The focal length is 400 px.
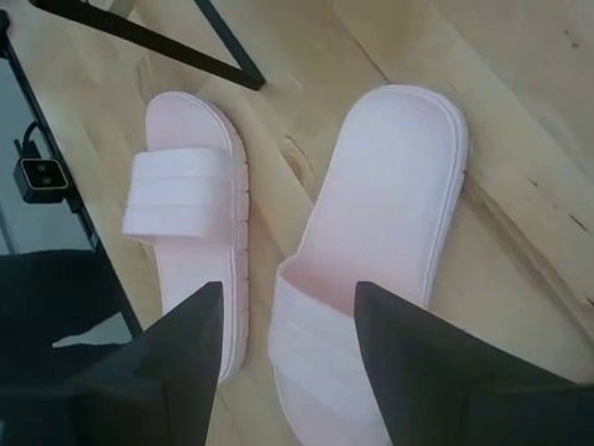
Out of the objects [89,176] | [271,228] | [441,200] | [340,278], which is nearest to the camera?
[441,200]

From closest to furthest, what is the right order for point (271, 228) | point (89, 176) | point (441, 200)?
point (441, 200) → point (271, 228) → point (89, 176)

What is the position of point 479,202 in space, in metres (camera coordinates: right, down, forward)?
(0.106, -0.012, 0.245)

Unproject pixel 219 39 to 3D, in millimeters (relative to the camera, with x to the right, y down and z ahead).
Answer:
(-65, -154, 331)

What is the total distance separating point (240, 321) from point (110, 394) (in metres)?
0.291

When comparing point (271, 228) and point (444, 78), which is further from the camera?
point (271, 228)

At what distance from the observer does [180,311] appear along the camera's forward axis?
8.2 centimetres

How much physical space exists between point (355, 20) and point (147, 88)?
211 millimetres

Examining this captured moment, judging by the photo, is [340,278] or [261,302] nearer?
[340,278]

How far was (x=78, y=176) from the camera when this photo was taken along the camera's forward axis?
0.446 meters

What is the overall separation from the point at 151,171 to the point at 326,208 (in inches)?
5.65

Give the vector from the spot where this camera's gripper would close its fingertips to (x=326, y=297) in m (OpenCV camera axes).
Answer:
(0.016, 0.026, 0.132)

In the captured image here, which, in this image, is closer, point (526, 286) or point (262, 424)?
point (526, 286)

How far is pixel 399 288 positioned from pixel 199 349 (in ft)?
0.622

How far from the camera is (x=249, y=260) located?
0.331 metres

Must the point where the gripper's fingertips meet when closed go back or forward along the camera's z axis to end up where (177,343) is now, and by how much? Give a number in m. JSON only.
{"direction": "back", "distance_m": 0.042}

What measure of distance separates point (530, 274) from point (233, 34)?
272 millimetres

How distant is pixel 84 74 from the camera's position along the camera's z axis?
428 mm

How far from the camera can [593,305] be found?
22.3cm

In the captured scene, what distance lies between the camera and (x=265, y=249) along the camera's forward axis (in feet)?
1.057

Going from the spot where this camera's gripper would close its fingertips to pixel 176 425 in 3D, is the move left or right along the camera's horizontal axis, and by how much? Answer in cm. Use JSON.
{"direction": "left", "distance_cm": 1.9}

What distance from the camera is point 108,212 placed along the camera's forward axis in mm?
419

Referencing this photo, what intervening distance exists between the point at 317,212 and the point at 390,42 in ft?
0.389

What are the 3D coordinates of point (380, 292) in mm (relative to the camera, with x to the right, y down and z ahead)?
(20, 17, 100)

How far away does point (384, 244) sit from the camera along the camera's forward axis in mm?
249

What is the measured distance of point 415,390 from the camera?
3.07 inches

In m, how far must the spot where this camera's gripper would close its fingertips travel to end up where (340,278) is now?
0.155
